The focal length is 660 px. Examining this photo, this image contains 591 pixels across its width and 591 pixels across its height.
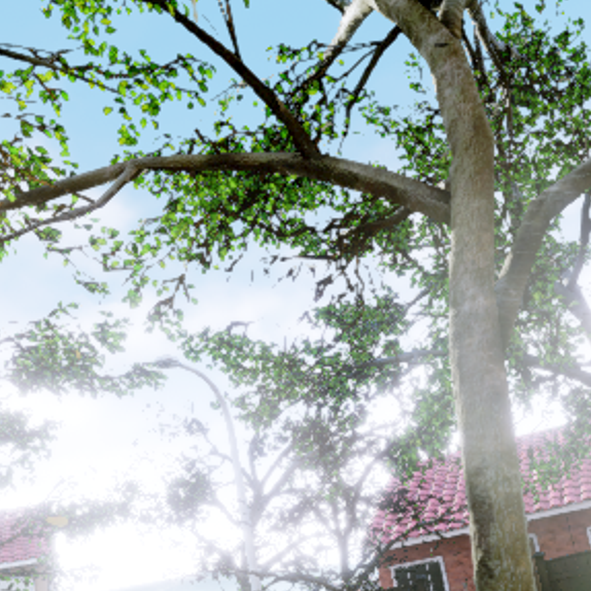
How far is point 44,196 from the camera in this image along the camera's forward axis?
9.24m

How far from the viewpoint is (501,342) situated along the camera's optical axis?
17.4 ft

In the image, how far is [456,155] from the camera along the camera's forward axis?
6195 mm

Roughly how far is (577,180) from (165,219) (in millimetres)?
6625

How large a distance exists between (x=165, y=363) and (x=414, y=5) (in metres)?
9.81

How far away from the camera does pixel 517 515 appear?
183 inches

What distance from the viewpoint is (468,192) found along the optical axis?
5.88m

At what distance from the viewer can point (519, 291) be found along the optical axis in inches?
226

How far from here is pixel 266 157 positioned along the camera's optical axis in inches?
314

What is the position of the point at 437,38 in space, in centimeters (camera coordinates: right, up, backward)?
(143, 238, -687)

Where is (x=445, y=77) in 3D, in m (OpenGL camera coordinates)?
(1.46, 1.96, -6.58)

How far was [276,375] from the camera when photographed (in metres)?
17.2

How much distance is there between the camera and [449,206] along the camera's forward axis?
6064 mm

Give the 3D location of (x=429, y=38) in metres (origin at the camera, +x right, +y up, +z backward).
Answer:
(1.36, 2.40, -6.93)
